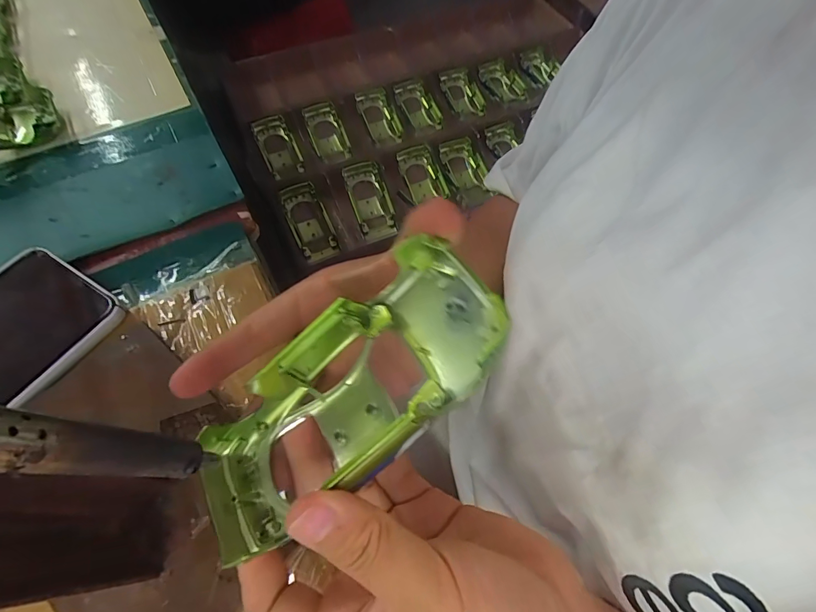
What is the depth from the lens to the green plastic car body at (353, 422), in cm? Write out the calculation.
Edges: (219, 551), (501, 298)
Actual size across the view ≈ 14.6 cm
Size in pixels = √((501 − 219)² + (551 − 298)²) = 379 px
Focal length ≈ 420 px
Depth = focal length × actual size / size in pixels = 420 × 14.6 / 379 = 16.2 cm
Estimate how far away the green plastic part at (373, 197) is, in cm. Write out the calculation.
Edges: (357, 163), (383, 238)
Actual size across the view ≈ 11.5 cm
Size in pixels = √((383 − 357)² + (238 − 163)²) = 79 px
Depth = focal length × actual size / size in pixels = 420 × 11.5 / 79 = 61.1 cm
